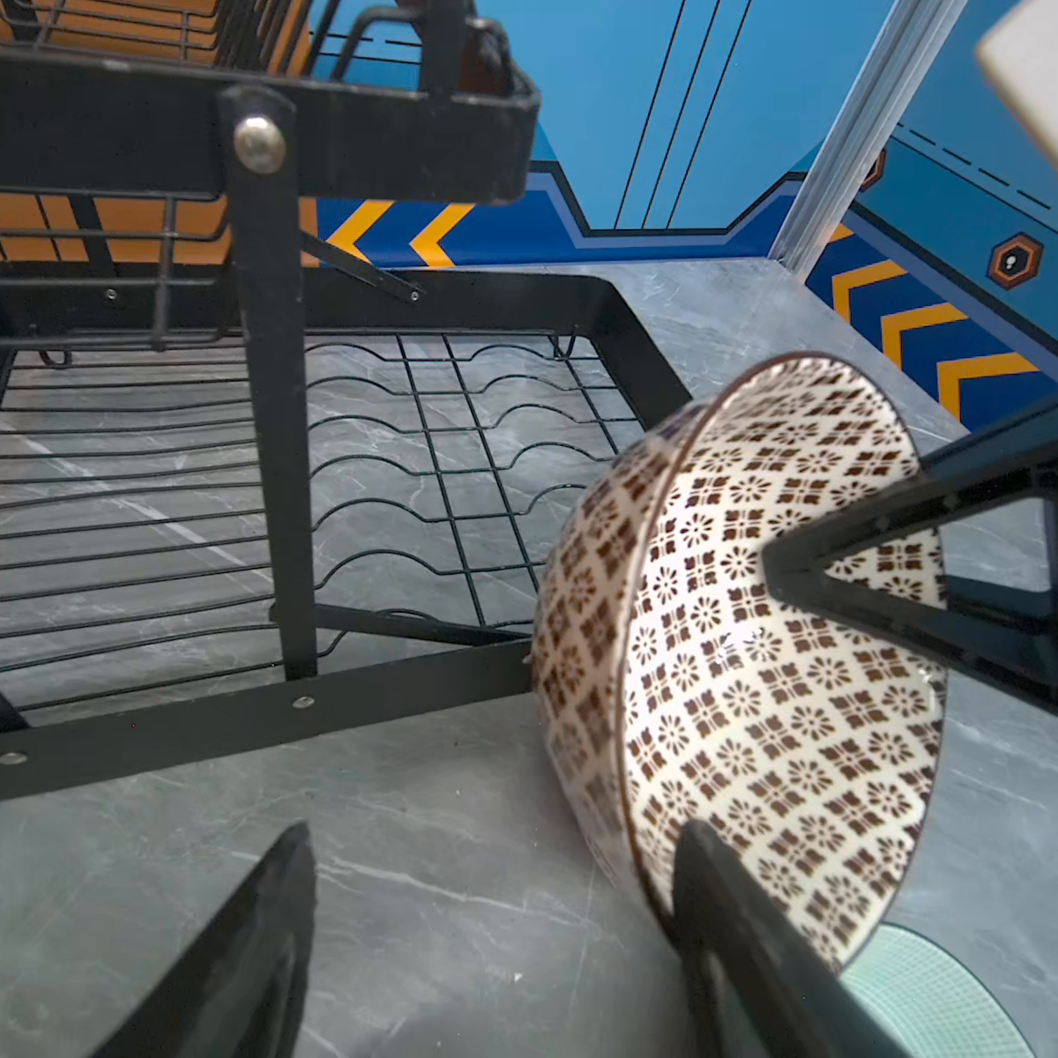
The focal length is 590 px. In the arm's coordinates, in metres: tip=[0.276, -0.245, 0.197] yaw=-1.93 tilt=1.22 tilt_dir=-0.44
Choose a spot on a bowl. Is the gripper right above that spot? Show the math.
Bowl: at (713, 636)
Going straight down, the gripper lands at: (392, 1006)
Offset right in the picture ≈ 0.100 m
Offset up in the picture ≈ 0.093 m
Picture right, in the arm's axes = (cos(yaw), sin(yaw)) = (cos(-1.93), sin(-1.93)) = (-0.352, -0.936)
Picture up, in the arm's axes = (-sin(yaw), cos(yaw)) = (0.936, -0.352)
Move = offset right * picture right + offset up * picture up = 0.100 * (-0.352, -0.936) + 0.093 * (0.936, -0.352) = (0.052, -0.126) m
Goal = tip + move = (0.276, -0.245) + (0.052, -0.126) = (0.328, -0.371) m
Length of the move = sqrt(0.052^2 + (-0.126)^2) = 0.136 m
Lined up (within 0.02 m)? 0.136 >= 0.02, so no
